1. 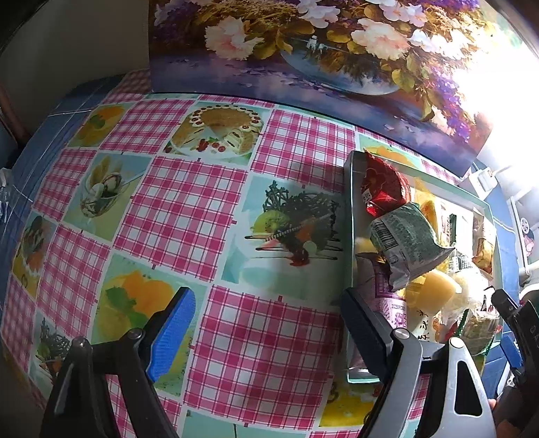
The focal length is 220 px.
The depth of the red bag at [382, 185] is 19.5 centimeters.
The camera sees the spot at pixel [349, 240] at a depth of 18.5 centimeters.
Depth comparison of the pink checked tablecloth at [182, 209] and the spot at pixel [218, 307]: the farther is the pink checked tablecloth at [182, 209].
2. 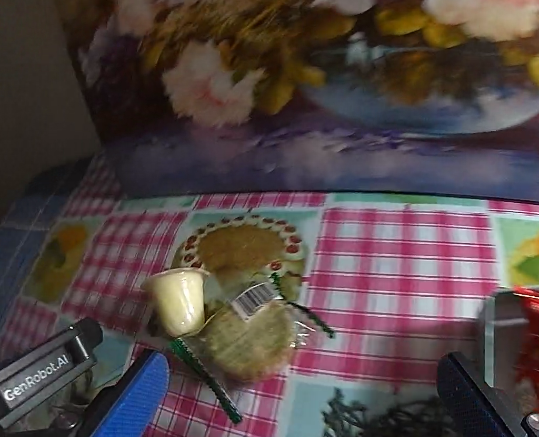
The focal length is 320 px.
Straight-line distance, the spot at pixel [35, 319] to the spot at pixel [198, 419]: 24.1 centimeters.
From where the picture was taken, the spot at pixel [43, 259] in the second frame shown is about 34.1 centimeters away.
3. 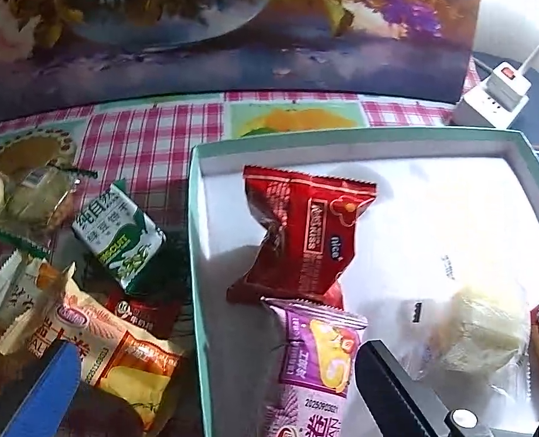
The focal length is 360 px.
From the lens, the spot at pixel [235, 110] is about 29.7 centimeters away.
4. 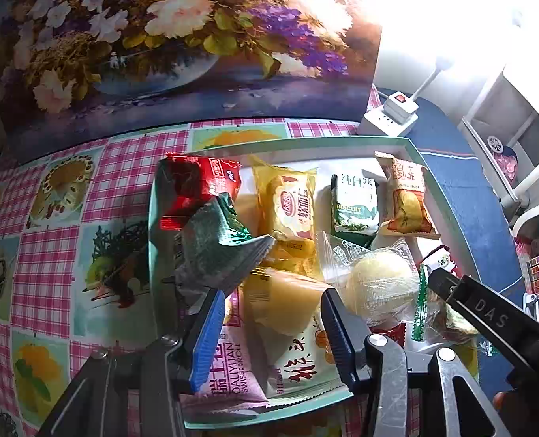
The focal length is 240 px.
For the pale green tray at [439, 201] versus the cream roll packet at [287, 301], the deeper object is the pale green tray.
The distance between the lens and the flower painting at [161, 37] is 19.7 centimeters.
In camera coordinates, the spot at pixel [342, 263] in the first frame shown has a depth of 19.7 centimeters.
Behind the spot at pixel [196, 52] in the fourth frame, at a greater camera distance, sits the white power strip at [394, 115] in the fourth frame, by 5.0 centimeters.
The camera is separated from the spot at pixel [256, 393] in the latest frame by 12.4 centimeters.
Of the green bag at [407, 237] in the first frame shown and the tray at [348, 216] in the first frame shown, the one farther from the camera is the tray.
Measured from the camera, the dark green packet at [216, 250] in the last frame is 13.3 centimeters away.
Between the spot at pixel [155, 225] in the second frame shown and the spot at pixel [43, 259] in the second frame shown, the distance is 19.7 centimeters.
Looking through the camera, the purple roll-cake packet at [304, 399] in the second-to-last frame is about 14.5 centimeters away.
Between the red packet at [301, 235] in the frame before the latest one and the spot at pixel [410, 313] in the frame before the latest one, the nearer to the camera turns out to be the red packet at [301, 235] in the frame before the latest one.
